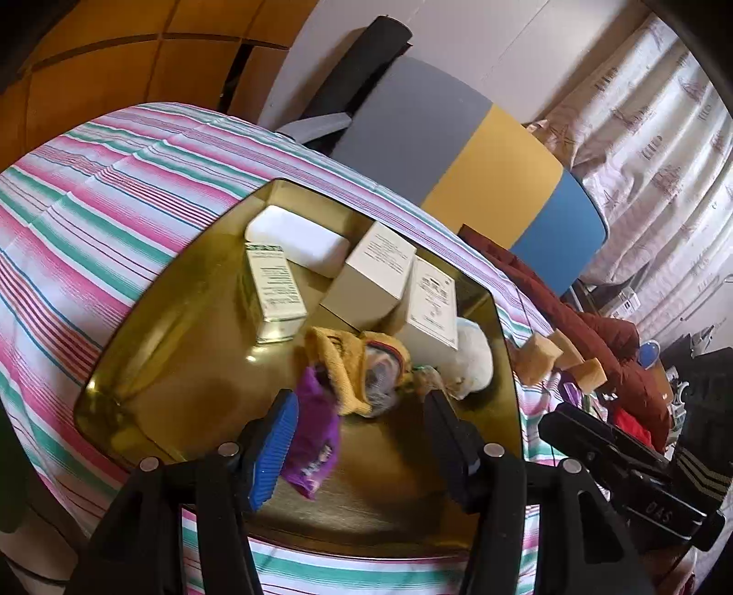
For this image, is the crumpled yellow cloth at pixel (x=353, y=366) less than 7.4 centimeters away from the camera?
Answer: No.
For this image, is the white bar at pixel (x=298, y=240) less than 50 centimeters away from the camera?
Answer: Yes.
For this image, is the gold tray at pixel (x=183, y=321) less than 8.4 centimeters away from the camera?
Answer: No.
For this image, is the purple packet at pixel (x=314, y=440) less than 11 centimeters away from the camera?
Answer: No.
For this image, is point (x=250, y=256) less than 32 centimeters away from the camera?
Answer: Yes.
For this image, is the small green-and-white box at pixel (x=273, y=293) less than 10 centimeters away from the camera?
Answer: No.
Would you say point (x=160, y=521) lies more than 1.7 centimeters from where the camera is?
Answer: Yes.
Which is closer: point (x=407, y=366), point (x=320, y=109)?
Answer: Point (x=407, y=366).
